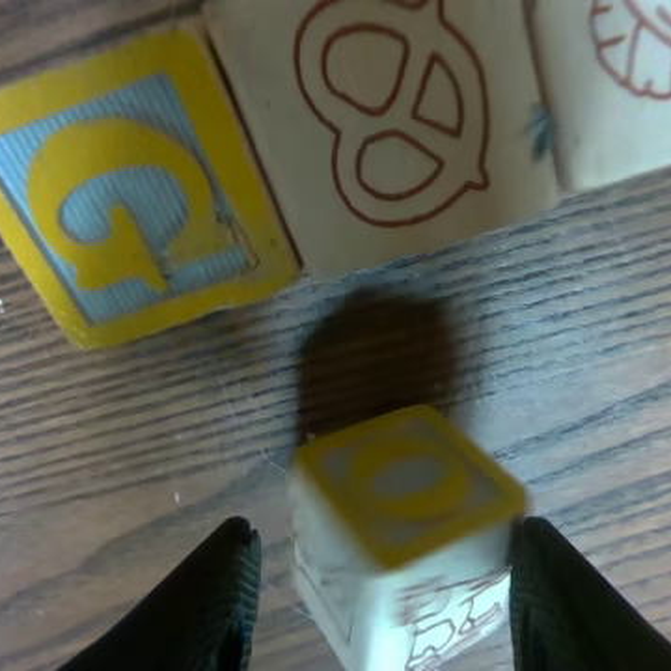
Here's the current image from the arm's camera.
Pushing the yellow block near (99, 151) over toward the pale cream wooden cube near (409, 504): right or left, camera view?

right

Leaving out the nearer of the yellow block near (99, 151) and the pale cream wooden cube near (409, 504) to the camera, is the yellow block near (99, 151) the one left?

no

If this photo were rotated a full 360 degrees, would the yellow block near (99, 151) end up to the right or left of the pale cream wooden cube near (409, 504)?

left

